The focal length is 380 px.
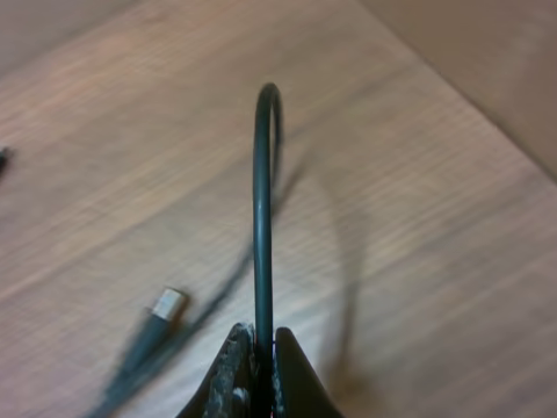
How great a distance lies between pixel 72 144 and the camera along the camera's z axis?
230mm

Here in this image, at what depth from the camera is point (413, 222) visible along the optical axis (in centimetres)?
17.6

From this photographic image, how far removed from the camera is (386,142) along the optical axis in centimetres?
19.5

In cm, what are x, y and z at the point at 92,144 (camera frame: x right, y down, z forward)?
(-11.4, -4.0, 22.8)

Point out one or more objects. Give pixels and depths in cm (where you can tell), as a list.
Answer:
- silver plug (170,304): 17.5 cm
- single cable (263,209)

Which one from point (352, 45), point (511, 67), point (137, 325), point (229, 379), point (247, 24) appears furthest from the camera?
point (247, 24)

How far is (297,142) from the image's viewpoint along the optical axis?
0.668 feet

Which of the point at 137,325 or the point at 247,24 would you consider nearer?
the point at 137,325

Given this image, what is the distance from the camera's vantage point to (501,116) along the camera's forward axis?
18.8cm

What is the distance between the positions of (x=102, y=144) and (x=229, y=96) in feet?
0.271

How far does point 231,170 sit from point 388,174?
0.267ft

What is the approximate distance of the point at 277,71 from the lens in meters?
0.226

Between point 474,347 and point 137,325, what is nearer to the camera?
point 474,347

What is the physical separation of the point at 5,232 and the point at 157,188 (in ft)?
0.309

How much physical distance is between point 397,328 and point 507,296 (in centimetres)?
4.7

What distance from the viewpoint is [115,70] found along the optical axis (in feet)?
0.824

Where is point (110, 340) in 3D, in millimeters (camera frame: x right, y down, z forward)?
(-80, 63, 177)

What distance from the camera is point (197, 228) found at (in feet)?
0.633
